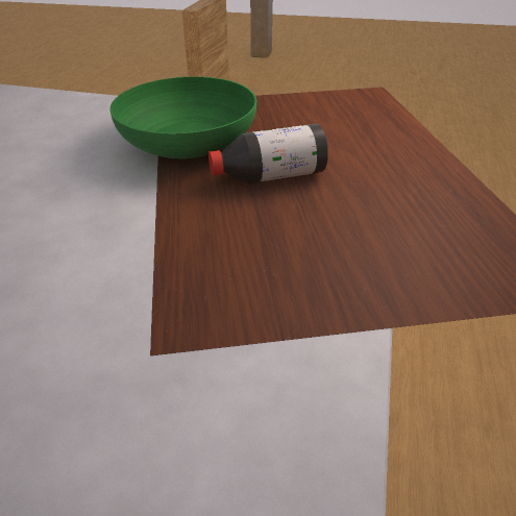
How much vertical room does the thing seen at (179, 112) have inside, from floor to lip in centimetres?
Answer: approximately 6 cm
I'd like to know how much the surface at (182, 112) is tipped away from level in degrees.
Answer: approximately 36 degrees
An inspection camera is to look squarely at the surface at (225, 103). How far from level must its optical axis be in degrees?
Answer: approximately 37 degrees
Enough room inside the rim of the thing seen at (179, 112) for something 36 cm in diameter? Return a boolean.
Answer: false
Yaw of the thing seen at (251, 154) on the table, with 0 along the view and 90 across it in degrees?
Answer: approximately 74 degrees
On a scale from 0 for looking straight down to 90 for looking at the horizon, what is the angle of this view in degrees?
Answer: approximately 49 degrees
